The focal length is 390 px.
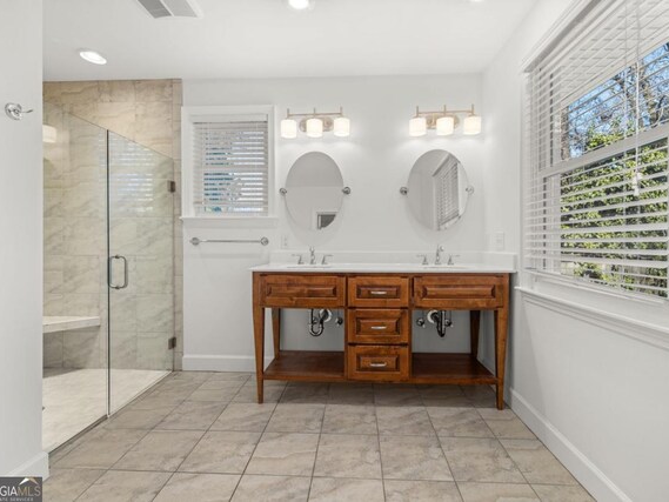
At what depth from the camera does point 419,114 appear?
9.58 feet

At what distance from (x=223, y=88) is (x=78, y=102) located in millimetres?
1185

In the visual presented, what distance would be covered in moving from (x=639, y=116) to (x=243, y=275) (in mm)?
2559

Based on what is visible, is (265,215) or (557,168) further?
(265,215)

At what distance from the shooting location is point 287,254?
9.90 ft

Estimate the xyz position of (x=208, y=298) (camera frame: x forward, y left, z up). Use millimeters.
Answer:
(3090, 983, -368)

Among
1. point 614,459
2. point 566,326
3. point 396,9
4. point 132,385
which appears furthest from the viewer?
point 132,385

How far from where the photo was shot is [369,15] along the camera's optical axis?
7.30ft

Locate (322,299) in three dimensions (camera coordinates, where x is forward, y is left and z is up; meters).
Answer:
(2.39, 0.07, -0.29)

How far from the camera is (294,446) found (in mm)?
1956

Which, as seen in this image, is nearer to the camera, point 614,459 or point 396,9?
point 614,459

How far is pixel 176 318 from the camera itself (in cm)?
312

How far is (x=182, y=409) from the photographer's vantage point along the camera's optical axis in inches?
94.8

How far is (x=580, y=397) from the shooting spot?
5.35 ft

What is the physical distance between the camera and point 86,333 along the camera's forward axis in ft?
7.72

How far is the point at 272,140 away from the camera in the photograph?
3012mm

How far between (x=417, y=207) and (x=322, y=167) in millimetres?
791

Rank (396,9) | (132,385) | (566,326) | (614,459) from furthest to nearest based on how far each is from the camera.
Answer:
1. (132,385)
2. (396,9)
3. (566,326)
4. (614,459)

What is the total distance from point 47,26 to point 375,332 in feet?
8.80

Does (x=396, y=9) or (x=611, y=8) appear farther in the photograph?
(x=396, y=9)

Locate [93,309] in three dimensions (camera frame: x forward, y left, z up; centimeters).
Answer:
(238, 145, -35)

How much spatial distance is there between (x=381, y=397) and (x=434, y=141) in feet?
6.19

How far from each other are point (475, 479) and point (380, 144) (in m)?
2.24
